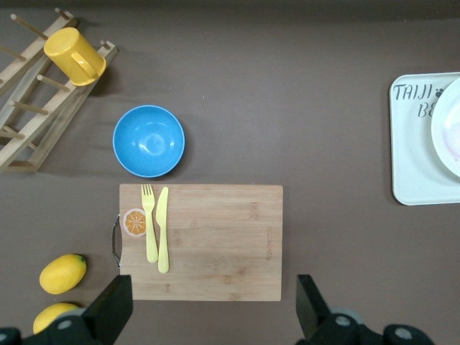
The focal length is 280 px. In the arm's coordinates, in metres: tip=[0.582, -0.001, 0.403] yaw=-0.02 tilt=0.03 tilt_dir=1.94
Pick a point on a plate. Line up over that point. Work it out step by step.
Plate: at (149, 138)
Going straight down, the gripper lands at: (229, 194)
Offset right in the image: about -0.158 m
Offset up in the image: about 0.118 m
Image right, in the arm's axes = (cos(yaw), sin(yaw)) = (cos(-0.02), sin(-0.02)) = (1.000, -0.020)
Image up, in the arm's axes = (-sin(yaw), cos(yaw)) = (0.020, 1.000)
Move = offset right * image right + offset up * image up = -0.158 * (1.000, -0.020) + 0.118 * (0.020, 1.000) = (-0.156, 0.121) m
New position = tip + move = (0.582, -0.001) + (-0.156, 0.121) = (0.426, 0.120) m
Distance to move = sqrt((-0.156)^2 + 0.121^2) = 0.197 m
Already lined up (within 0.02 m)? 0.197 >= 0.02, so no
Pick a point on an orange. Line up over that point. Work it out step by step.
Orange: at (133, 223)
Going straight down, the gripper lands at: (229, 194)
Offset right in the image: about -0.195 m
Offset up in the image: about -0.052 m
Image right, in the arm's axes = (cos(yaw), sin(yaw)) = (cos(-0.02), sin(-0.02)) = (1.000, -0.020)
Image up, in the arm's axes = (-sin(yaw), cos(yaw)) = (0.020, 1.000)
Move = offset right * image right + offset up * image up = -0.195 * (1.000, -0.020) + (-0.052) * (0.020, 1.000) = (-0.196, -0.048) m
New position = tip + move = (0.582, -0.001) + (-0.196, -0.048) = (0.386, -0.049) m
Distance to move = sqrt((-0.196)^2 + (-0.048)^2) = 0.202 m
Already lined up (within 0.02 m)? 0.202 >= 0.02, so no
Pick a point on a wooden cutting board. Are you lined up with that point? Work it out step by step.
Wooden cutting board: at (226, 226)
Going straight down, the gripper lands at: (229, 194)
Offset right in the image: about -0.010 m
Offset up in the image: about -0.063 m
Image right, in the arm's axes = (cos(yaw), sin(yaw)) = (cos(-0.02), sin(-0.02)) = (1.000, -0.020)
Image up, in the arm's axes = (-sin(yaw), cos(yaw)) = (0.020, 1.000)
Move = offset right * image right + offset up * image up = -0.010 * (1.000, -0.020) + (-0.063) * (0.020, 1.000) = (-0.011, -0.063) m
New position = tip + move = (0.582, -0.001) + (-0.011, -0.063) = (0.571, -0.064) m
Distance to move = sqrt((-0.011)^2 + (-0.063)^2) = 0.064 m
Lined up (within 0.02 m)? 0.064 >= 0.02, so no
